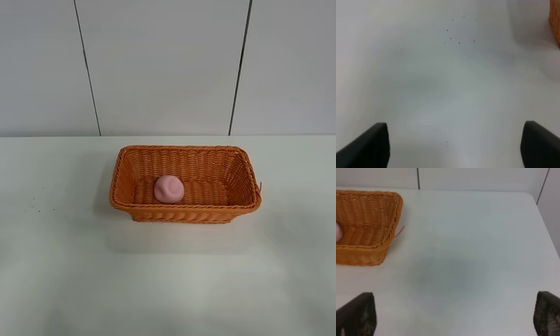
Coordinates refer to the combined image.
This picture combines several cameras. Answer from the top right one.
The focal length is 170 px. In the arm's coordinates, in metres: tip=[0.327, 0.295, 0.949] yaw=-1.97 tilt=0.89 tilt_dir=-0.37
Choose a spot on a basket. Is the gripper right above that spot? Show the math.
Basket: at (555, 24)
Spot straight below the gripper: (451, 161)
Offset right in the picture: about 0.255 m
Offset up in the picture: about 0.300 m
Picture right, in the arm's axes = (cos(yaw), sin(yaw)) = (cos(-1.97), sin(-1.97)) = (-0.389, -0.921)
Picture up, in the arm's axes = (-sin(yaw), cos(yaw)) = (0.921, -0.389)
Move = offset right * picture right + offset up * picture up = 0.255 * (-0.389, -0.921) + 0.300 * (0.921, -0.389) = (0.177, -0.352) m
New position = tip + move = (0.327, 0.295) + (0.177, -0.352) = (0.504, -0.057) m
Length of the move = sqrt(0.177^2 + (-0.352)^2) = 0.394 m
Lined up (within 0.02 m)? 0.394 >= 0.02, so no
